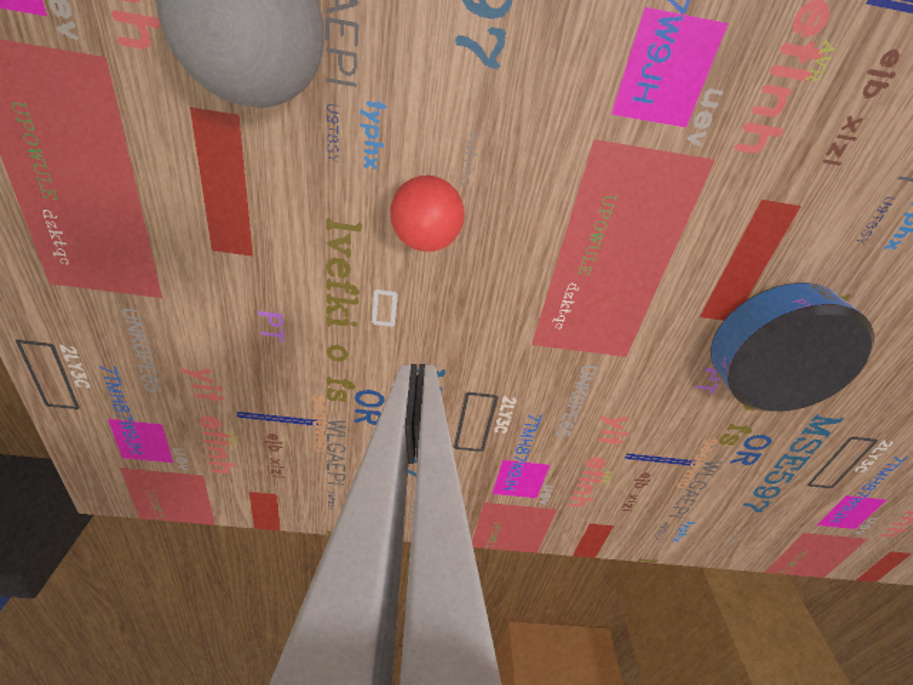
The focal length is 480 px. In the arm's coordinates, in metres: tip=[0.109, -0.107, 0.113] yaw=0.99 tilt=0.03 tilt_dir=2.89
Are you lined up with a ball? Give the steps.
Ball: at (427, 213)
Where the gripper would land: (433, 231)
Offset right in the picture ≈ -0.003 m
Offset up in the picture ≈ 0.009 m
Picture right, in the arm's axes = (cos(yaw), sin(yaw)) = (cos(0.99), sin(0.99)) = (0.549, 0.836)
Picture up, in the arm's axes = (-sin(yaw), cos(yaw)) = (-0.836, 0.549)
Move = offset right × picture right + offset up × picture up = -0.003 × (0.549, 0.836) + 0.009 × (-0.836, 0.549) = (-0.009, 0.002) m
Target = tip + move = (0.109, -0.107) + (-0.009, 0.002) = (0.100, -0.105) m
Length of the move = √((-0.009)² + 0.002²) = 0.009 m
Lined up (within 0.02 m)? 0.009 < 0.02, so yes
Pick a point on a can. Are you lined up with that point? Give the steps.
Can: at (791, 347)
Where the gripper would land: (433, 231)
Offset right in the picture ≈ 0.215 m
Offset up in the picture ≈ -0.076 m
Picture right, in the arm's axes = (cos(yaw), sin(yaw)) = (cos(0.99), sin(0.99)) = (0.549, 0.836)
Picture up, in the arm's axes = (-sin(yaw), cos(yaw)) = (-0.836, 0.549)
Move = offset right × picture right + offset up × picture up = 0.215 × (0.549, 0.836) + (-0.076) × (-0.836, 0.549) = (0.182, 0.138) m
Target = tip + move = (0.109, -0.107) + (0.182, 0.138) = (0.291, 0.031) m
Length of the move = √(0.182² + 0.138²) = 0.228 m
Lined up (within 0.02 m)? 0.228 ≥ 0.02, so no
